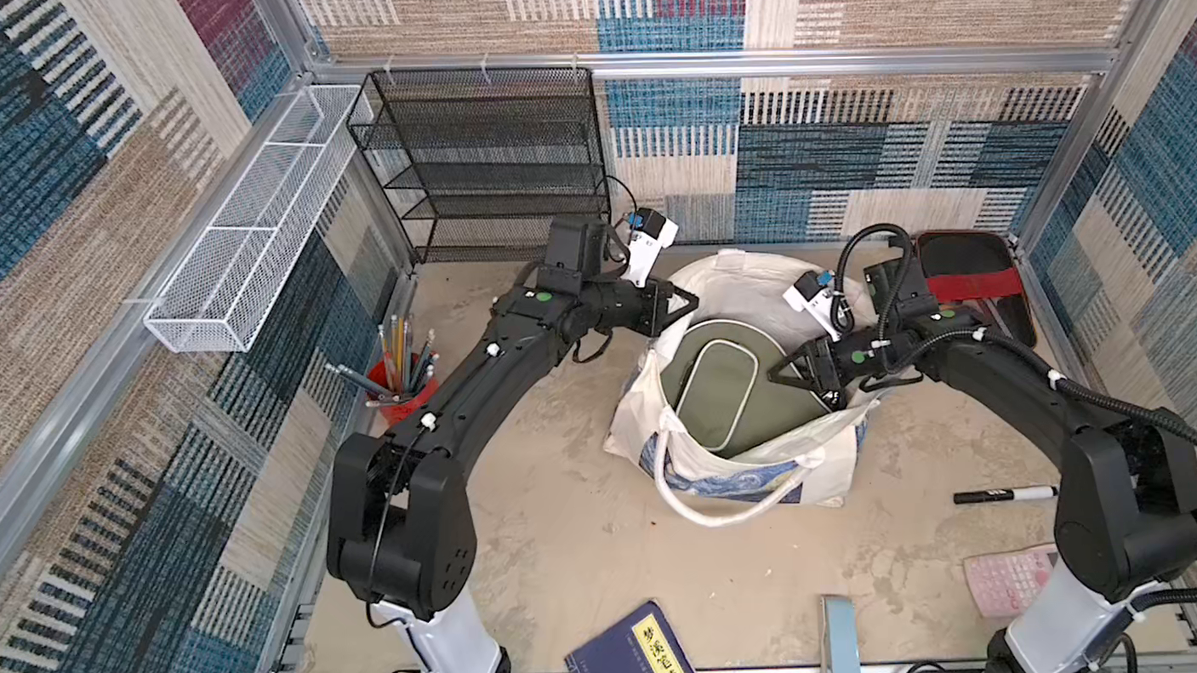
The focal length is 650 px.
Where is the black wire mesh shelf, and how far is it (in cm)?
(509, 154), 111.7 cm
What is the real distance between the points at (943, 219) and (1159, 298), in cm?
40.2
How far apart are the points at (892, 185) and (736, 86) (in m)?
0.357
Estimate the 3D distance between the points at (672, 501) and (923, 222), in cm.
77.1
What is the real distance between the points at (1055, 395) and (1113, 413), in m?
0.043
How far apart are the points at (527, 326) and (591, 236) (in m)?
0.134
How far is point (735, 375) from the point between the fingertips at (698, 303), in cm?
10.6
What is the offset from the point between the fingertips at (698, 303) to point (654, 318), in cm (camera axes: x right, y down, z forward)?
-5.1, 1.9, -9.5
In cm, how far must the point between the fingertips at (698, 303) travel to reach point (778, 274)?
11.7
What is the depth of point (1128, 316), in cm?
98.4
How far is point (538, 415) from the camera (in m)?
1.009
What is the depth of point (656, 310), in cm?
74.6
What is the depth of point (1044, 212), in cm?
118.1
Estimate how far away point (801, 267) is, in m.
0.841
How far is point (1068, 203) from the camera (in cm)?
113.2
